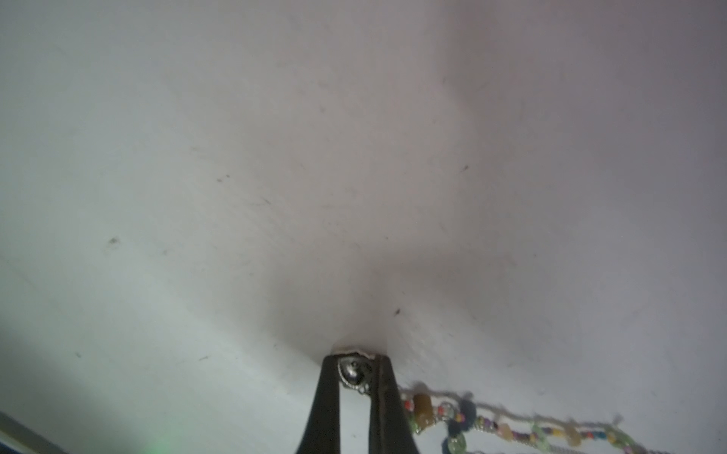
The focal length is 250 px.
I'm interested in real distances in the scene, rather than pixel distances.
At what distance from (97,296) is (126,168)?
0.050 m

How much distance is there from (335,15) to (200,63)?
1.62 inches

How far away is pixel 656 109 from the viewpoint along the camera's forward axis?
2.80 inches

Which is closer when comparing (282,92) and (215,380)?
(282,92)

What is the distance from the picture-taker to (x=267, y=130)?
0.078 m

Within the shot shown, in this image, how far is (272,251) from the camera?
88 mm

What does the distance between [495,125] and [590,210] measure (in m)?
0.040

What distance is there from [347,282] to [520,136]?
0.069 metres

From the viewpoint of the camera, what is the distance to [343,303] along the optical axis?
0.092 meters

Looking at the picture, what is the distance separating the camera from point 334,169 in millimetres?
80

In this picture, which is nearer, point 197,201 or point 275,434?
point 197,201

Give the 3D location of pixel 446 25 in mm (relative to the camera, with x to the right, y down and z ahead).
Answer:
(24, -50, 69)

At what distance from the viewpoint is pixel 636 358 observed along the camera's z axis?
0.298 feet

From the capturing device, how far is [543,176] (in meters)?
0.077

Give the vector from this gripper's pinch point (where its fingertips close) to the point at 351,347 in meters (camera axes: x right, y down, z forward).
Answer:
(-0.003, -0.007, 0.001)

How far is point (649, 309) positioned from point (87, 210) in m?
0.194

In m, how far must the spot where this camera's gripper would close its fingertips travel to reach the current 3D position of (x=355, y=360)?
0.003

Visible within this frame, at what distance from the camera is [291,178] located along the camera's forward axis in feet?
0.267

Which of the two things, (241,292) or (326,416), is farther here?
(241,292)

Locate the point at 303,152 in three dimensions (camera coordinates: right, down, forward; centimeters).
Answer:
(-1.7, -2.1, 7.9)

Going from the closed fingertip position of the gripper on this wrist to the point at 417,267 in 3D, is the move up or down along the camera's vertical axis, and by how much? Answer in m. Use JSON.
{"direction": "up", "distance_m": 0.036}

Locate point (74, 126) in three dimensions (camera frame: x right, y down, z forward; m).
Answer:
(-0.090, -0.029, 0.080)

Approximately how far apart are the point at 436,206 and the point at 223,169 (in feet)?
0.226

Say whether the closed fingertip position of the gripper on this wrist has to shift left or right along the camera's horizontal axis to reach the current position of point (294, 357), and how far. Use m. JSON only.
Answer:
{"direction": "left", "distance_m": 0.025}

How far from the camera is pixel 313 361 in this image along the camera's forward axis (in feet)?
0.323
